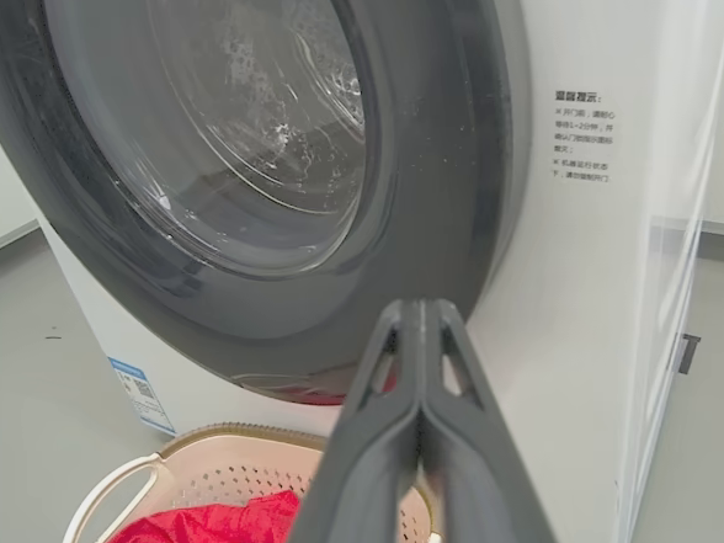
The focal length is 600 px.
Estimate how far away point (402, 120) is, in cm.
34.3
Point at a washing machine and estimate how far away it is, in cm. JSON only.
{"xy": [399, 0], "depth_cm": 30.4}
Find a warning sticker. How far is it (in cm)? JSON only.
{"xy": [585, 117], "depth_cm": 33.0}
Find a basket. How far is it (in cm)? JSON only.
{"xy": [234, 462], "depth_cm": 65.1}
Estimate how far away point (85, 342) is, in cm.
113.9
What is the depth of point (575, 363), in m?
0.424
